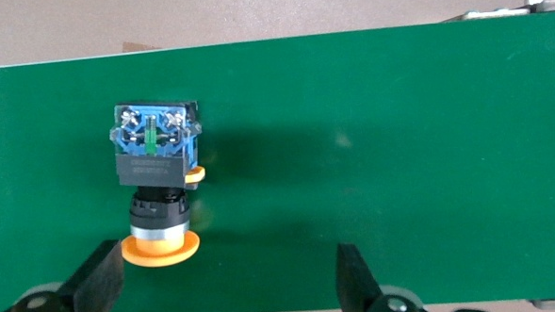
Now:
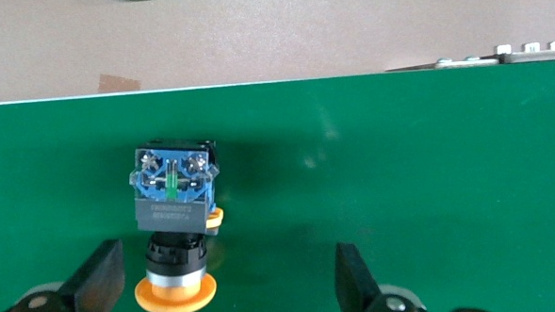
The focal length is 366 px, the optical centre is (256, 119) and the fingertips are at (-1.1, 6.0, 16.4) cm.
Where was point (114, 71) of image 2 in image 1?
[137, 39]
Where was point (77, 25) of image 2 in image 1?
out of view
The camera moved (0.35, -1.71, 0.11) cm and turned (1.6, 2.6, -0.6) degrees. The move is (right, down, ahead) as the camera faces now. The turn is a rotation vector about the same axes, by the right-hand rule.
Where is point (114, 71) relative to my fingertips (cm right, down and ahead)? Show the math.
Same point in image 1: (137, 39)
Lens distortion: small
Corrected for the turn = (137, 39) rotated by (-1.6, -2.6, 0.6) degrees = (120, 47)
Disparity in y = 47 - 71 = -24 px
Pixels from centre = 47 - 119 = -72 px
Depth = (focal length × move down - pixels from centre × move ahead) / disparity = (366 × (-1.71) - (-72) × 0.11) / (-24) = (-625.86 - (-7.92)) / (-24) = -617.94 / (-24) = 25.7 cm
Right of the camera = (x - centre x) × depth / focal length = (114 - 256) × 25.7 / 366 = -10.0 cm
Down from the camera = (y - centre y) × depth / focal length = (71 - 119) × 25.7 / 366 = -3.4 cm
From the fingertips = (right, down, depth) - fingertips = (-10.0, -3.4, 25.7) - (-1.1, 6.0, 16.4) = (-8.9, -9.4, 9.3) cm
Between the fingers? no
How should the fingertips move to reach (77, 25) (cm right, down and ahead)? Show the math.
Same point in image 1: out of view, so can't triangulate
Depth by eye ≈ 25.2 cm
Right of the camera ≈ -12.5 cm
Down from the camera ≈ -6.5 cm
From the fingertips = (right, down, depth) - fingertips = (-12.5, -6.5, 25.2) - (-1.1, 6.0, 16.4) = (-11.4, -12.5, 8.8) cm
Between the fingers? no
